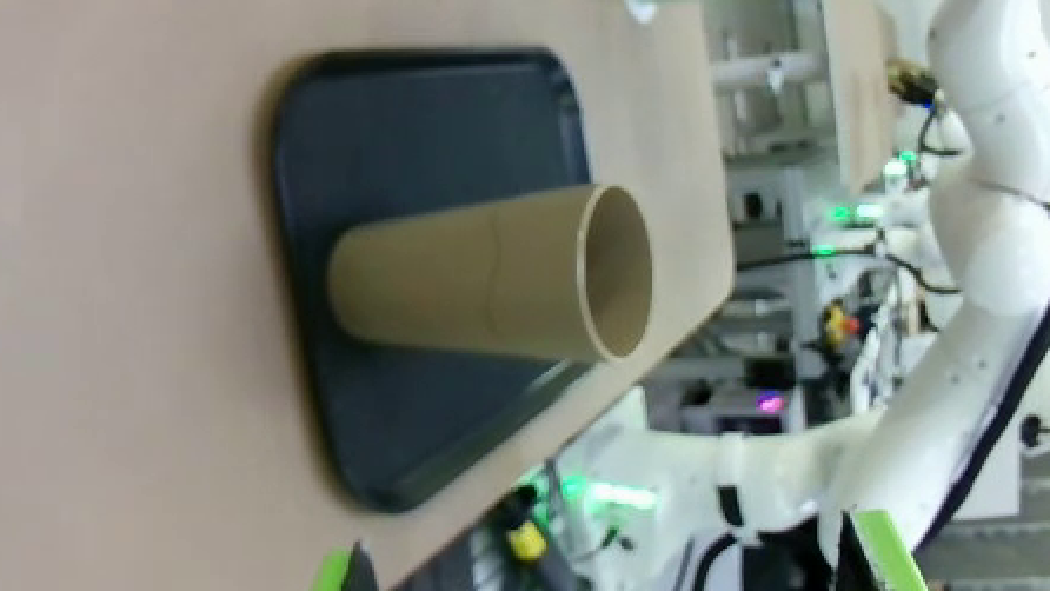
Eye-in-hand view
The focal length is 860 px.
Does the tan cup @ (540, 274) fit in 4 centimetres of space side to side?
No
